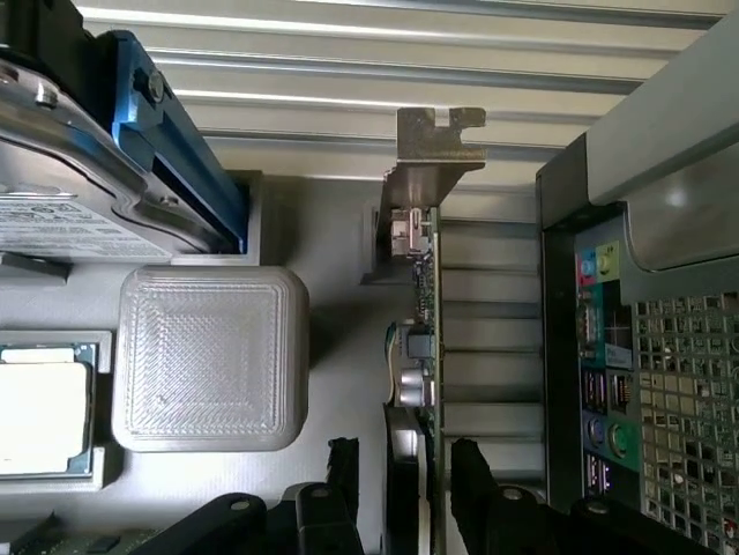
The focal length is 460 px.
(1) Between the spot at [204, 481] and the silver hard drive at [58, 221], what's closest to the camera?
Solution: the silver hard drive at [58, 221]
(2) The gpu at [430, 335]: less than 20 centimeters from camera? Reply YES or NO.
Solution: YES
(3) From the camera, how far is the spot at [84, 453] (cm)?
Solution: 18.5 centimeters
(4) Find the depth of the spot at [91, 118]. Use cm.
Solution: 7.8 centimeters
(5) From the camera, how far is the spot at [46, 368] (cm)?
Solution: 18.5 centimeters
